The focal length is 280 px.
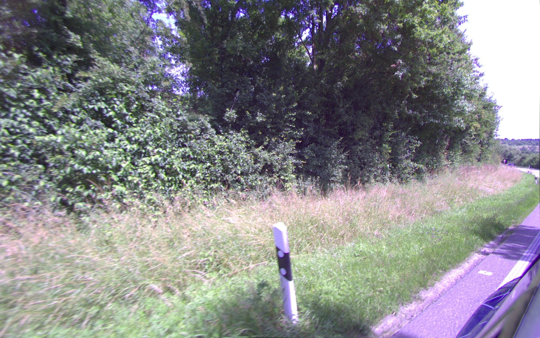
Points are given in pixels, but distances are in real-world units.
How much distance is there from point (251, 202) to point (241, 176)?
680 millimetres

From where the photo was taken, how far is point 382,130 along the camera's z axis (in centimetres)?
1262

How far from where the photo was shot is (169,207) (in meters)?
5.65

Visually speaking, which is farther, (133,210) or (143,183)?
(143,183)

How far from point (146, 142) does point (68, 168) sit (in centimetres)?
155

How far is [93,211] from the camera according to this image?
4.86 metres

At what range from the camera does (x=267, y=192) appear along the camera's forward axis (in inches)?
315

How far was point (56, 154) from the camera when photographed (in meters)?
4.78

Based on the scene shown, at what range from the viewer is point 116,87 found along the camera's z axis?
5.47m

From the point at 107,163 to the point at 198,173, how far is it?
6.03ft

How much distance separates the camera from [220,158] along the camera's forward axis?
22.7 ft

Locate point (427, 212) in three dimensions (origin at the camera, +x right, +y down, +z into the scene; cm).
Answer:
(477, 133, 826)

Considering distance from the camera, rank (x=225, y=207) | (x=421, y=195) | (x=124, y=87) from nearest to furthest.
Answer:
1. (x=124, y=87)
2. (x=225, y=207)
3. (x=421, y=195)

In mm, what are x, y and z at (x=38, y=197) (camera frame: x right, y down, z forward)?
(-3714, 502, 4543)

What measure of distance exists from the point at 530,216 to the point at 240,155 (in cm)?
900

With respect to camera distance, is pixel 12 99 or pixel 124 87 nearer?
pixel 12 99

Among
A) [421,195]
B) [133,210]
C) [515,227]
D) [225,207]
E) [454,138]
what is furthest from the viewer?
[454,138]

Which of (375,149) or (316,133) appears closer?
(316,133)

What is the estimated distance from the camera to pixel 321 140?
9764 millimetres

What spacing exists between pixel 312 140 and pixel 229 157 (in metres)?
4.03

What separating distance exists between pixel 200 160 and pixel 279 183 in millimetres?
2688

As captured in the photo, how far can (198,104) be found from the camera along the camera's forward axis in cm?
733

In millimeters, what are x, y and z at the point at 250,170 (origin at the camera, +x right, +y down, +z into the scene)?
(-417, 115, 7343)
